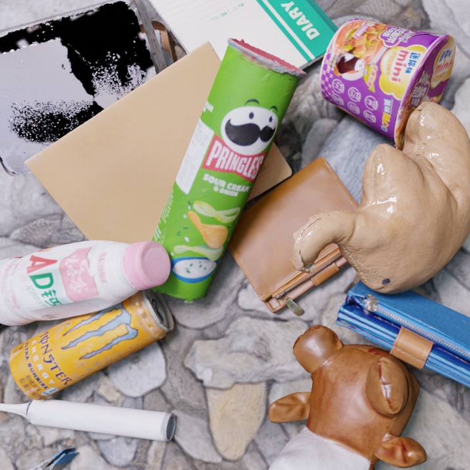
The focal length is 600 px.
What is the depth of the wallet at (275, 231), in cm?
58.4
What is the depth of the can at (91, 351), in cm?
57.5
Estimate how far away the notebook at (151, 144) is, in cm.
57.5
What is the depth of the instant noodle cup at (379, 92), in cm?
57.6
